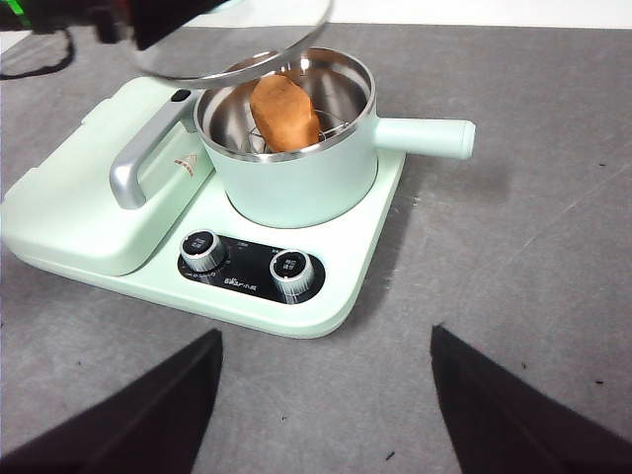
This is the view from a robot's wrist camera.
between the potato at 283,111 and the spot at pixel 42,287 which is further from camera
A) the potato at 283,111
B) the spot at pixel 42,287
B
What is the true 3D distance from the spot at pixel 42,287 to the spot at pixel 50,371?
A) 0.105 m
B) 0.060 m
A
How far off is the spot at pixel 50,371 from whoever took this picture?
A) 0.405 m
B) 0.273 m
C) 0.599 m
D) 0.184 m
A
